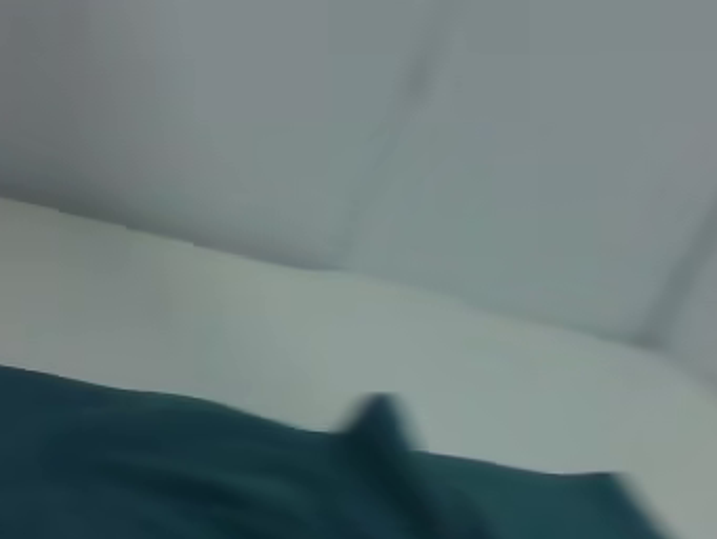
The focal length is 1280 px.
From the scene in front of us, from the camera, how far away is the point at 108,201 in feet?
3.171

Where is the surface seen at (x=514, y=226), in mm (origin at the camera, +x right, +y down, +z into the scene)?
(138, -38, 1148)

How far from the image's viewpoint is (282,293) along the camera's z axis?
0.963m

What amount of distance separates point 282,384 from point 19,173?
0.950 feet

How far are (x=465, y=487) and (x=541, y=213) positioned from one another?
1.619 feet

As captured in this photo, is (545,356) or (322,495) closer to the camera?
(322,495)

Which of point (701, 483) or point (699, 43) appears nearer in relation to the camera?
point (701, 483)

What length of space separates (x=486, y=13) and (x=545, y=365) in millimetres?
288

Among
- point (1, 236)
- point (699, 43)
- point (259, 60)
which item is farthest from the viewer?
point (699, 43)

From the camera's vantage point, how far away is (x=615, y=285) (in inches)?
48.51

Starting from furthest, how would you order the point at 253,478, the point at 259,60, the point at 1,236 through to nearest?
1. the point at 259,60
2. the point at 1,236
3. the point at 253,478

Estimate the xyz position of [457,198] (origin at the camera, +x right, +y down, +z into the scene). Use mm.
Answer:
(85, -60, 1109)

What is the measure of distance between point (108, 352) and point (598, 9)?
57.5cm

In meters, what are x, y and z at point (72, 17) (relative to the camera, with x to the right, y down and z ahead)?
(-0.199, -0.175, 0.907)

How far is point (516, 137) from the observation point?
1.111 meters

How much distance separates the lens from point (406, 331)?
3.264 feet

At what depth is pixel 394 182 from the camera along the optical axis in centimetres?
107.3

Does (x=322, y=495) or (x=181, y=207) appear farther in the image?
(x=181, y=207)

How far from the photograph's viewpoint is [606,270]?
4.004ft

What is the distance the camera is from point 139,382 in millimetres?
687

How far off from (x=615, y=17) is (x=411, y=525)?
0.616m

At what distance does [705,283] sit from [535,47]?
33.4 centimetres

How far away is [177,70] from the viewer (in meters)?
0.953
